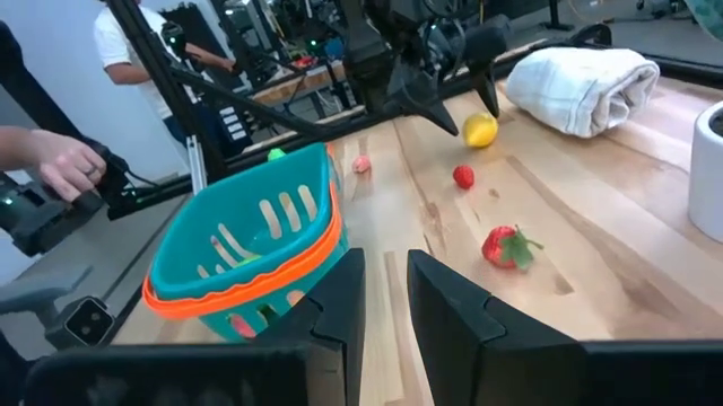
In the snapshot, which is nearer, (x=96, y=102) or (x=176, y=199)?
(x=176, y=199)

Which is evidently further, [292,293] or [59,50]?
[59,50]

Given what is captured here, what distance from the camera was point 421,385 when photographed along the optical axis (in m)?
0.24

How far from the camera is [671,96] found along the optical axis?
43.5 cm

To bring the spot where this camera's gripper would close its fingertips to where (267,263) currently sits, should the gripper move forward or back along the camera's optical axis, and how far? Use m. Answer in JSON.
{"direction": "forward", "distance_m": 0.153}

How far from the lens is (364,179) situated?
54.0cm

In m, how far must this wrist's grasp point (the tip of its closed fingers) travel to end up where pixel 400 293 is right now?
0.22

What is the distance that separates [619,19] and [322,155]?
176.26 inches

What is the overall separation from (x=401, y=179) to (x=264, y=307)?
0.888ft

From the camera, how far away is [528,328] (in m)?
0.06

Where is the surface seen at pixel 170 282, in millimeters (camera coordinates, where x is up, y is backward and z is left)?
(-67, -307, 159)

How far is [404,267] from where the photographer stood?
0.34 m

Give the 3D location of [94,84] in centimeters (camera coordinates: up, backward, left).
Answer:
(105.1, -323.1, 235.9)

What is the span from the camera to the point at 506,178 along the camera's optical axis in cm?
41.3

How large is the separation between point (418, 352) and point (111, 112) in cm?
397.2

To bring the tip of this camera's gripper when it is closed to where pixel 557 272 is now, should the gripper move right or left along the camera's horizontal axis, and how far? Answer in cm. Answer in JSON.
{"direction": "right", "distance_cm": 14.0}

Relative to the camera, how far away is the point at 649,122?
405 mm

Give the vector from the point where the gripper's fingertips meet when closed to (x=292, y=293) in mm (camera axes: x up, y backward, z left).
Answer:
(-52, -175, 63)

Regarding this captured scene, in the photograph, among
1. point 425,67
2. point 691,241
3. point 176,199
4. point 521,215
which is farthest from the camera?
point 176,199

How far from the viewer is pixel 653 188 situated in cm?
31.9

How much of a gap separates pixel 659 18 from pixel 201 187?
422.5 centimetres

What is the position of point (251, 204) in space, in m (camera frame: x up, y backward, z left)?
(-0.003, -0.468, 0.138)

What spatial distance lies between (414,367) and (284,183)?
0.29 meters

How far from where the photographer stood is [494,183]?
1.352 ft

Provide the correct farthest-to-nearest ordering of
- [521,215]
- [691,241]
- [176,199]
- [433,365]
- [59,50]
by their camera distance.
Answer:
[59,50]
[176,199]
[521,215]
[691,241]
[433,365]

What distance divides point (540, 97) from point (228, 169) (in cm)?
60.0

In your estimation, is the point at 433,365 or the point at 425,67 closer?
the point at 433,365
